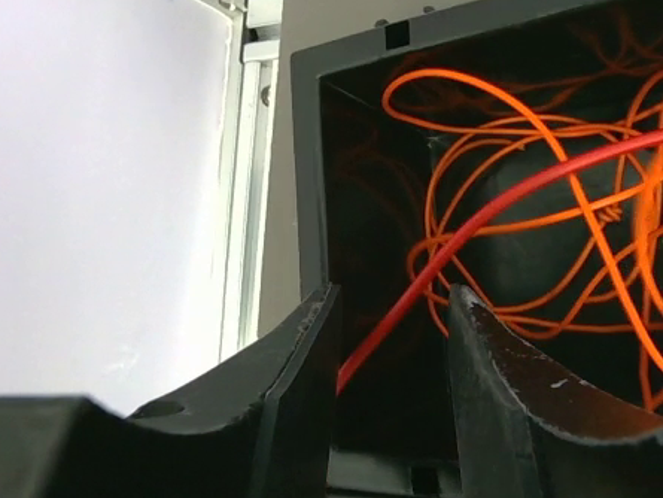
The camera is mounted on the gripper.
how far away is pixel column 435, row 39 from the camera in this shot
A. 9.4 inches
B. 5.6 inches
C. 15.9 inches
B

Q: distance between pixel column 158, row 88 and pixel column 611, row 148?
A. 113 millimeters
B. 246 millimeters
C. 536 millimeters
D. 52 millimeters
B

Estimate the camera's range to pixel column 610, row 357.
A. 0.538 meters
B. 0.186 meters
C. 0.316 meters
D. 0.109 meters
B

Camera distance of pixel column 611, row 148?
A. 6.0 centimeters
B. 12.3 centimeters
B

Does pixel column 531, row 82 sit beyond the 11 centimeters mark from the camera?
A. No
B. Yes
B

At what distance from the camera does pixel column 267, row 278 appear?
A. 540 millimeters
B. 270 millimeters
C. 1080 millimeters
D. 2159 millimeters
B

